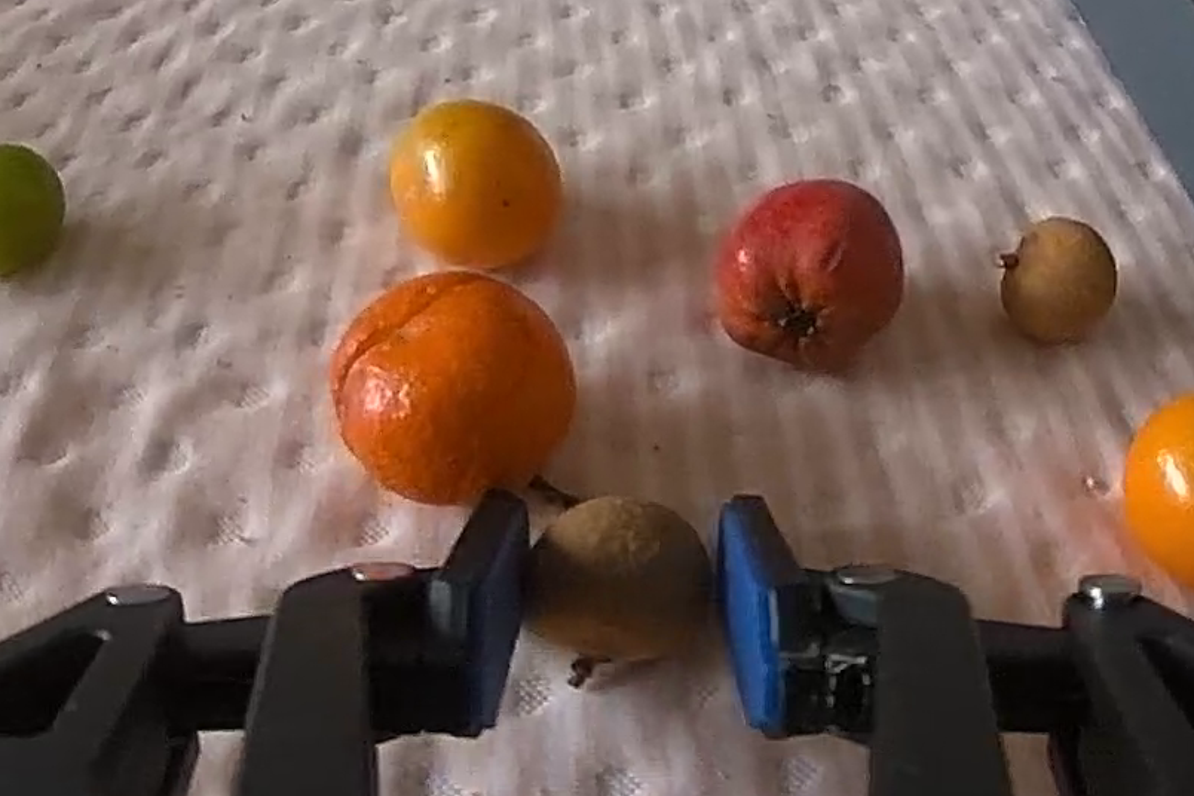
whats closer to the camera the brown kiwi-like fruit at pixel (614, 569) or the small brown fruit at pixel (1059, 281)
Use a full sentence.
From the camera's viewpoint, the closer of the brown kiwi-like fruit at pixel (614, 569) and the small brown fruit at pixel (1059, 281) is the brown kiwi-like fruit.
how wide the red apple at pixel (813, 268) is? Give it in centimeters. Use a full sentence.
The estimated width of the red apple at pixel (813, 268) is 3.4 cm.
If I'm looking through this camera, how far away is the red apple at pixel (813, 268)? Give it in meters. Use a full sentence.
Seen from the camera, the red apple at pixel (813, 268) lies at a depth of 0.188 m.
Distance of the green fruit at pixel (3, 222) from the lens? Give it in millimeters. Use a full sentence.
From the lens, the green fruit at pixel (3, 222) is about 211 mm away.
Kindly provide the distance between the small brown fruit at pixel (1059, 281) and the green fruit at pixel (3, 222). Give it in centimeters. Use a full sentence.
The small brown fruit at pixel (1059, 281) and the green fruit at pixel (3, 222) sit about 21.6 cm from each other.
